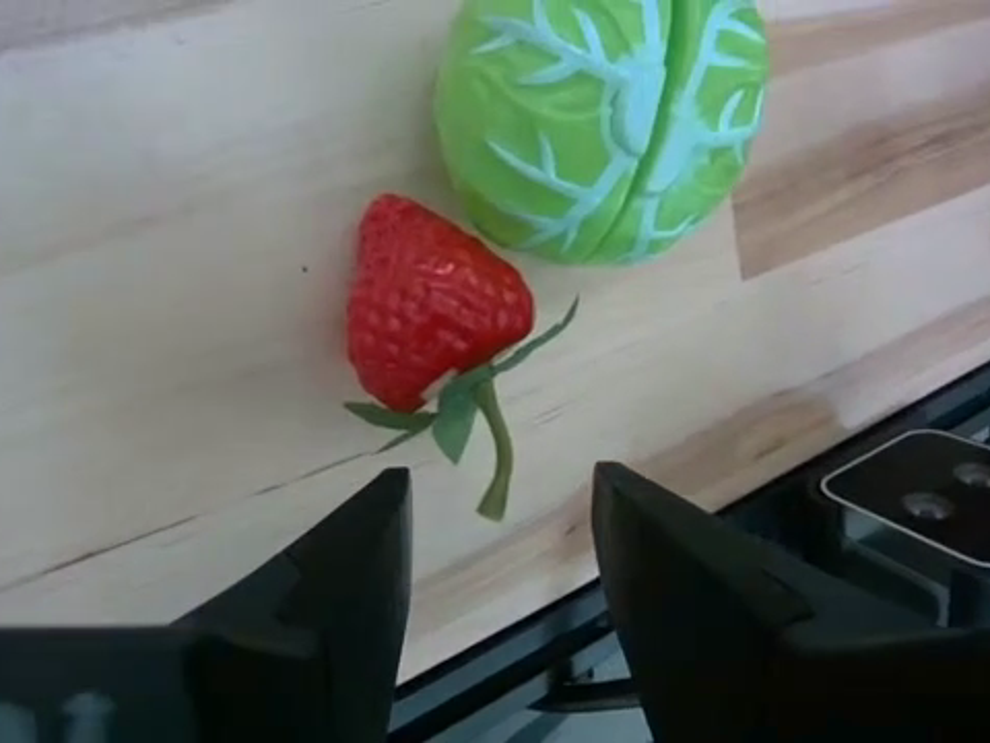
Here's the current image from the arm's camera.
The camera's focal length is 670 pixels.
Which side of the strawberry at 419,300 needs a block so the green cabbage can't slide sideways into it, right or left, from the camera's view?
right
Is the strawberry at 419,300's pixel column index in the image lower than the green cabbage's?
yes
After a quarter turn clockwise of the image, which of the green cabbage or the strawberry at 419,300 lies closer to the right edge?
the green cabbage
